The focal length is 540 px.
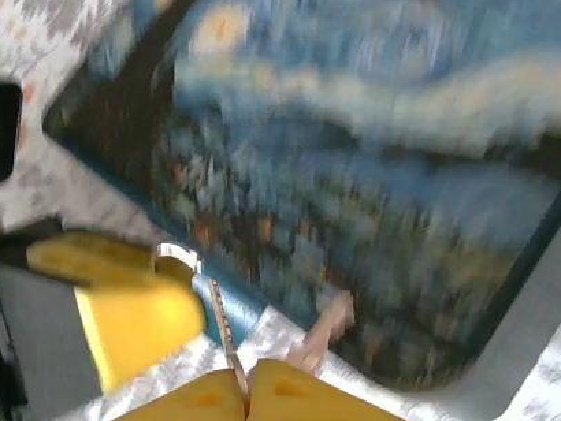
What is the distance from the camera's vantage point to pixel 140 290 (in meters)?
0.153

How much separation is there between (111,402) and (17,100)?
20.9 cm

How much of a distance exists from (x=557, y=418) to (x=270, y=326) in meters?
0.119

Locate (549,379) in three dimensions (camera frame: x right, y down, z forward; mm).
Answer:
(88, 55, 184)

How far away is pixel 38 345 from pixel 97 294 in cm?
3.0

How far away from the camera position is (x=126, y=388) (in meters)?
0.307

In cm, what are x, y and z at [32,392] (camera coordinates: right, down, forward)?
(-8.0, 5.9, 16.8)

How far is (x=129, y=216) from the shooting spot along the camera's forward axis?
32.5cm

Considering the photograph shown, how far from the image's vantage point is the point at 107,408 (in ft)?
1.036

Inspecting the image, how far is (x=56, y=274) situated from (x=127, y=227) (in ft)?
0.559

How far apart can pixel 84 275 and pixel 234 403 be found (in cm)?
9.6

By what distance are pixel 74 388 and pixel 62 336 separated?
0.017m

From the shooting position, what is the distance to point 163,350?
6.19 inches

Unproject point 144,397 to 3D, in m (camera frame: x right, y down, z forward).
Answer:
(-0.077, 0.105, 0.298)

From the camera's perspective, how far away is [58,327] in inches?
6.06

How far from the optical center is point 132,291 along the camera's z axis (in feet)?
0.499

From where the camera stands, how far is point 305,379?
0.085 meters

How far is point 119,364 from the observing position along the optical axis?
0.152 m
